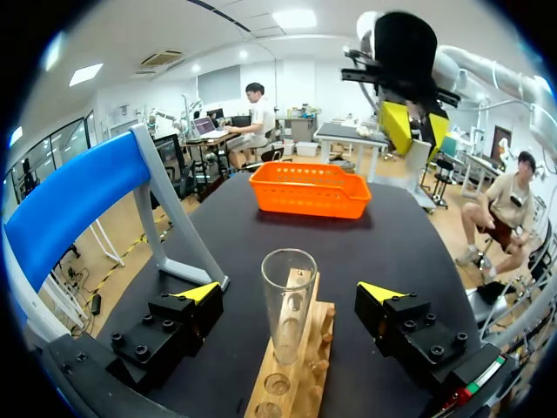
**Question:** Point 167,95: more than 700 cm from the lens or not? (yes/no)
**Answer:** no

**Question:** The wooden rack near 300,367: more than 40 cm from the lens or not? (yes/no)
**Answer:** no

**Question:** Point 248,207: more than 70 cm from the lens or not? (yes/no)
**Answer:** no

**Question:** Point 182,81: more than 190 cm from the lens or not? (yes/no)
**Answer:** yes

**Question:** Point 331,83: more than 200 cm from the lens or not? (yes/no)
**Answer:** yes

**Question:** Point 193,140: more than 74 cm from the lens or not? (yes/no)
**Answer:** yes

